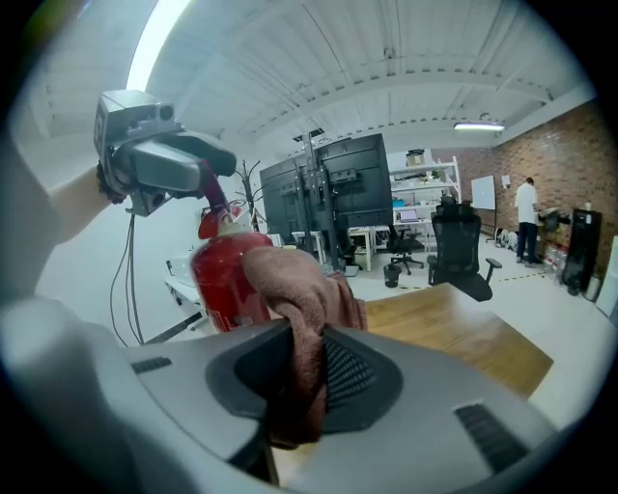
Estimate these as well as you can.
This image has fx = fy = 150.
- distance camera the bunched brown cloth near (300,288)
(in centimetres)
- 10.5 cm
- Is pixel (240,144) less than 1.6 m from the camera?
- no
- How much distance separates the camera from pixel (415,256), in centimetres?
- 250.3 cm
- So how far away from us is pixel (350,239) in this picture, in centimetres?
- 238.4 cm
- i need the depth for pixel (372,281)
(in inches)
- 82.1 in
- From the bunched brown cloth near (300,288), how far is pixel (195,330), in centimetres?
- 230.6 cm
